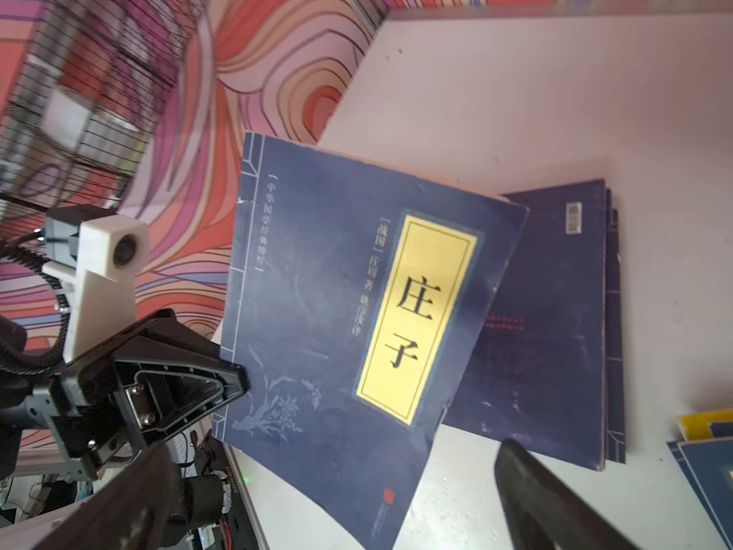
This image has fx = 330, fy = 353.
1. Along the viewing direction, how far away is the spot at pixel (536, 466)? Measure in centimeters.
The spot at pixel (536, 466) sits about 8.6 centimeters away.
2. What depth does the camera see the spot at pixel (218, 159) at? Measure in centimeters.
I'd estimate 58.3 centimeters.
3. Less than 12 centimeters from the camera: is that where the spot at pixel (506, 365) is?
Nope.
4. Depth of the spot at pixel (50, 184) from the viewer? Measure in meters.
0.432 meters or so.
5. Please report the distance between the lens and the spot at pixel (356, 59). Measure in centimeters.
It's roughly 66.6 centimeters from the lens.
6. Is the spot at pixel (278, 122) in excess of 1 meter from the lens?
Nope.
